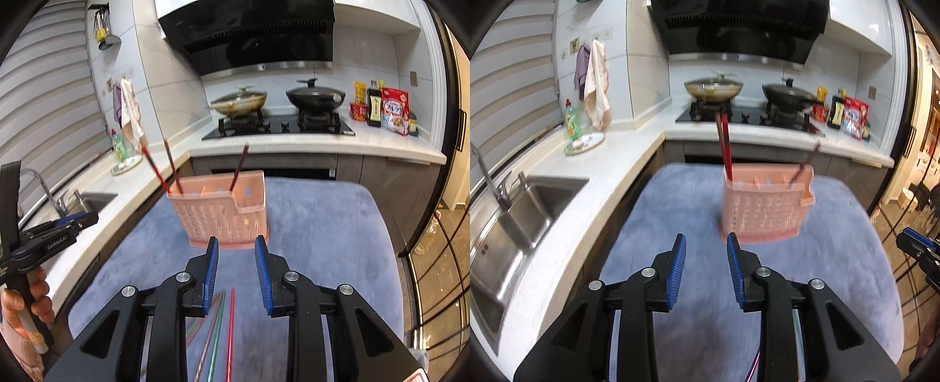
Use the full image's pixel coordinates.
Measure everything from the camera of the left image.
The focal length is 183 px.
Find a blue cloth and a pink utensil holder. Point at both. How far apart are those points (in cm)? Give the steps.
Blue cloth: pixel (323, 235), depth ~ 36.9 cm
Pink utensil holder: pixel (223, 214), depth ~ 33.7 cm
Offset in the image plane ~ 22.5 cm
Depth offset = 36.9 - 33.7 = 3.2 cm
Total distance = sqrt(offset in the image plane**2 + depth offset**2) = sqrt(22.5**2 + 3.2**2) = 22.7 cm
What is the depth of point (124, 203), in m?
0.532
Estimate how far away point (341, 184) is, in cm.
50.0
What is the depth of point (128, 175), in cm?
73.5
